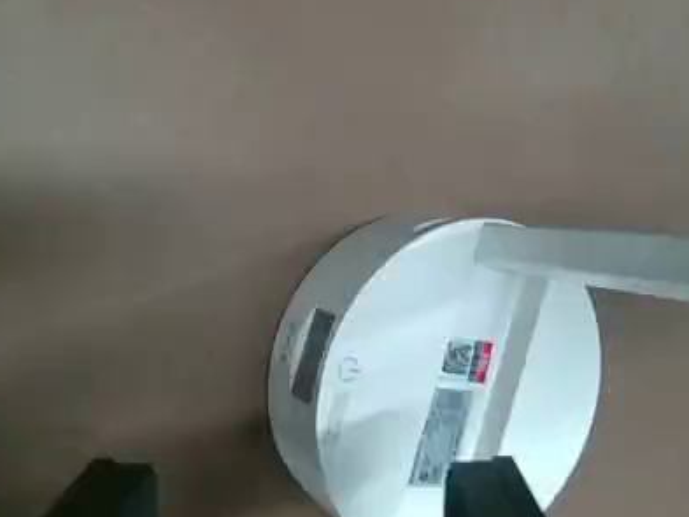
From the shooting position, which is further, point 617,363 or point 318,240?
point 617,363

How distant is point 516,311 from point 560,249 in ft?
0.173

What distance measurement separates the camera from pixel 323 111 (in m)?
0.225

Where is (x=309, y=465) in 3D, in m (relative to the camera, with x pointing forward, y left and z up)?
(0.206, 0.011, -0.063)

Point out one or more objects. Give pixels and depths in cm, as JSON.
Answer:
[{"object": "lamp", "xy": [468, 356], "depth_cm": 23.0}]

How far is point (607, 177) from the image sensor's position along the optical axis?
291mm

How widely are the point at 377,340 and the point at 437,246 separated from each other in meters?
0.035

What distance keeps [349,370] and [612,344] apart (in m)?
0.160

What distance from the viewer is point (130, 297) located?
20.2 centimetres

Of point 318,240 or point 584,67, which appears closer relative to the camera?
point 318,240

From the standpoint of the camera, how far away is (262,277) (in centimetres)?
22.1

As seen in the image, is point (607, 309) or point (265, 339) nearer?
point (265, 339)

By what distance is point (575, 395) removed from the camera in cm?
24.3

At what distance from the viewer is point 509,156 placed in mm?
264

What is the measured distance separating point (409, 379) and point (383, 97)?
0.318 ft

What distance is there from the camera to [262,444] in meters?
0.227

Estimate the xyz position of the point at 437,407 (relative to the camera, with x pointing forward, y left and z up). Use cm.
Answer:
(22.3, -3.1, -4.9)

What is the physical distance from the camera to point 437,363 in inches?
8.44
